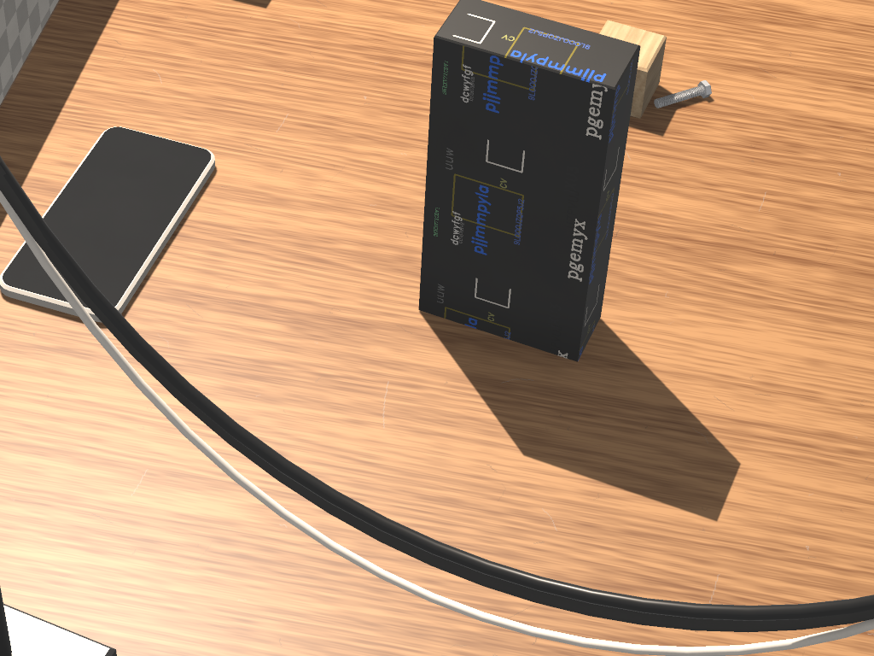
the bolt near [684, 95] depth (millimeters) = 1224
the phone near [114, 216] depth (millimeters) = 1122
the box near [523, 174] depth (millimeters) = 996
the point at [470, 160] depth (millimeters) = 1003
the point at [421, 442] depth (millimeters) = 1026
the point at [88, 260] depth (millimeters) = 1096
